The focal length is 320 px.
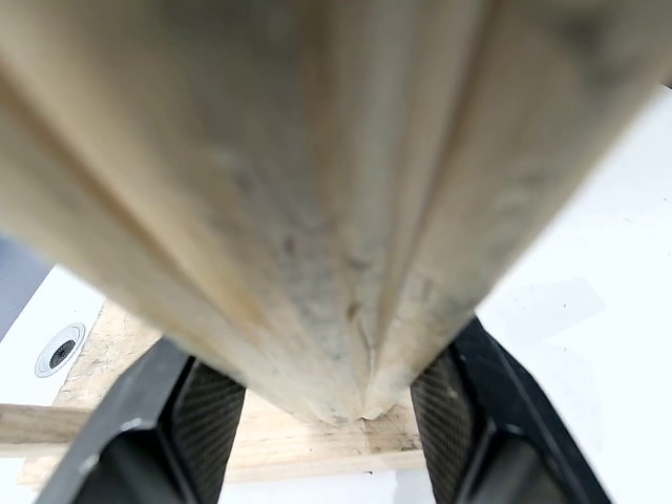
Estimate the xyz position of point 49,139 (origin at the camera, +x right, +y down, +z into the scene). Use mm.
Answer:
(-33, -15, 36)

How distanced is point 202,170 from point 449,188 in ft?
0.100

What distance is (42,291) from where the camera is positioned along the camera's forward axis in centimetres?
36.0

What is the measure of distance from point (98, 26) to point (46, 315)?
409mm

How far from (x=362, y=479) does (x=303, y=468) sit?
2.3 centimetres

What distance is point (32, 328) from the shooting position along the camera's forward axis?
1.048ft

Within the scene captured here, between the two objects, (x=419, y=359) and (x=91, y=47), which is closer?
(x=91, y=47)

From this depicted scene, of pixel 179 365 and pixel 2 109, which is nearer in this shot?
pixel 2 109

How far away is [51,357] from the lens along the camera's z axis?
27.7 centimetres

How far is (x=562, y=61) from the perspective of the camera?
0.032 m

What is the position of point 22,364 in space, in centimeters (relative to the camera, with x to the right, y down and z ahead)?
(-28.6, 8.7, 28.5)

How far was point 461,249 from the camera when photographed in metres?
0.046

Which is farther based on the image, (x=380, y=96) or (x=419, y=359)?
(x=419, y=359)

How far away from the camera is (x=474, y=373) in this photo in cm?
5.9

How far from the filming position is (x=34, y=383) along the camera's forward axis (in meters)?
0.262

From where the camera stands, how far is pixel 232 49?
0.100 feet

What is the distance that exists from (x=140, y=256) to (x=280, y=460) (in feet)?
0.355

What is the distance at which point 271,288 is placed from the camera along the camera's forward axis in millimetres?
51

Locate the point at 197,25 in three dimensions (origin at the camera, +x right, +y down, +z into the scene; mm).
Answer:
(-13, -23, 29)
